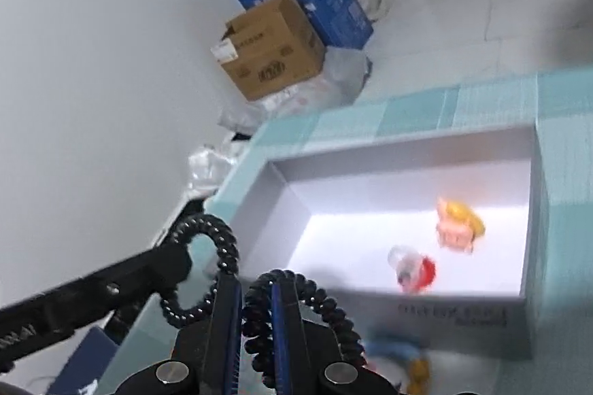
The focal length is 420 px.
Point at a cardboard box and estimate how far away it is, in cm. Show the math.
Location: (270, 47)
Edge pixels: (227, 74), (310, 26)
Size in pixels = √((310 − 227)² + (74 − 26)²) = 96 px
Real size ≈ 28.3 cm
Depth = focal length × real size / size in pixels = 420 × 28.3 / 96 = 123.8 cm
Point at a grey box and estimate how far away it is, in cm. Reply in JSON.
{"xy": [326, 216], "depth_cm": 30.6}
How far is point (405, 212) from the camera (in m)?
0.260
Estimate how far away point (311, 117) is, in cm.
42.2
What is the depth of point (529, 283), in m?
0.129
